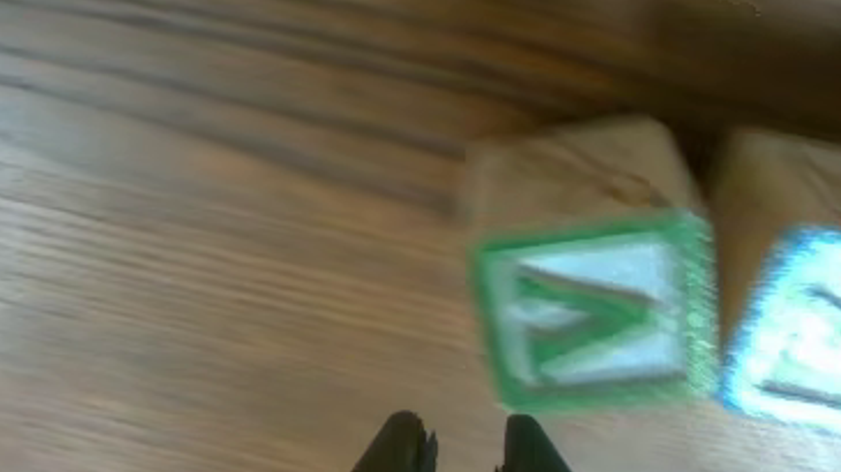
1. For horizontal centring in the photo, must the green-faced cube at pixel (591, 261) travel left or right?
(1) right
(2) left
2
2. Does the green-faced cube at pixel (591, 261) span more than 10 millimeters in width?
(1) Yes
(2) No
1
